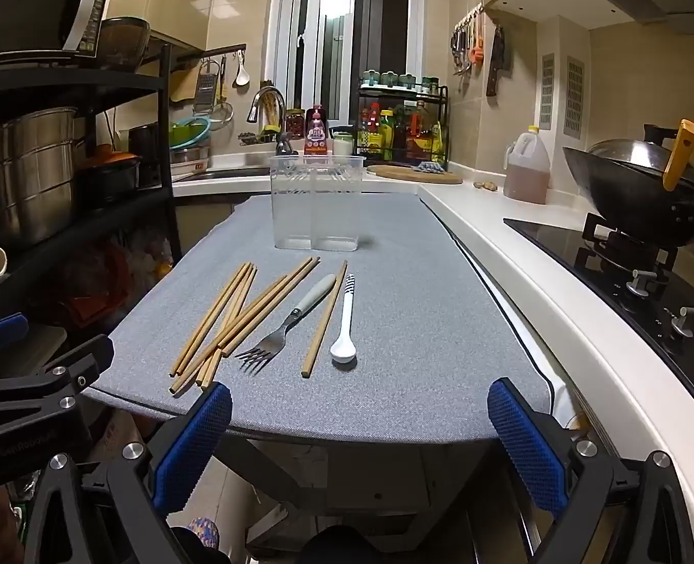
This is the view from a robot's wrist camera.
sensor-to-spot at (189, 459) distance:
0.072 meters
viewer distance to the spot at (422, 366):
0.270 meters
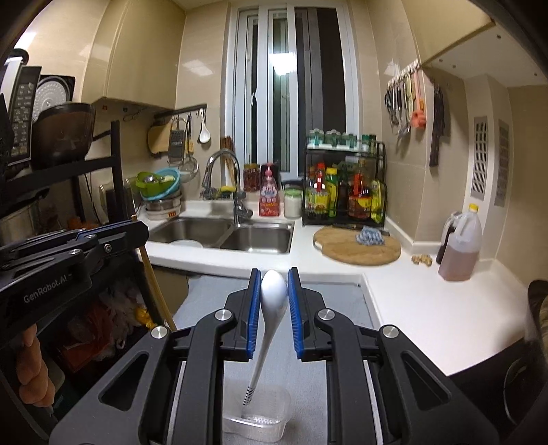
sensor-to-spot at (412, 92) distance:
0.530 meters
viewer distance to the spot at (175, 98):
1.025 meters
